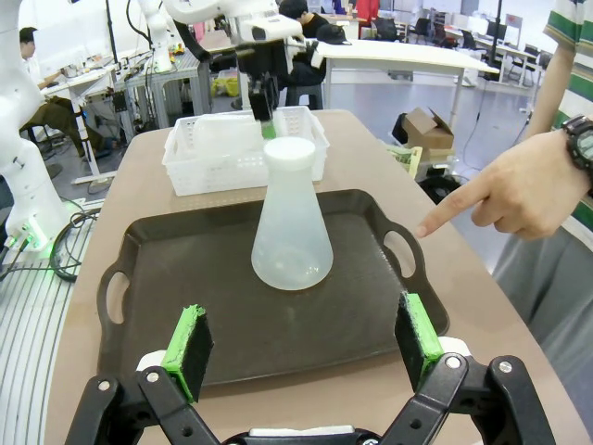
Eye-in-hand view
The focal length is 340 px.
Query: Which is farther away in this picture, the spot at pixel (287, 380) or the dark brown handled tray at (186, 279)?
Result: The dark brown handled tray at (186, 279) is the more distant one.
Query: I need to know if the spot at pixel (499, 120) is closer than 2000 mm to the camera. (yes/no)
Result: no
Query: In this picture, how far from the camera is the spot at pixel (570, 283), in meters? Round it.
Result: Its depth is about 0.47 m.
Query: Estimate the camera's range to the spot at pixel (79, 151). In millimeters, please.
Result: Estimated at 2573 mm.
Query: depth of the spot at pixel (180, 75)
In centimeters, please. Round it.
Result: 201 cm from the camera.
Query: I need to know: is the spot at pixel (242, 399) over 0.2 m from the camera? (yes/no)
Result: yes
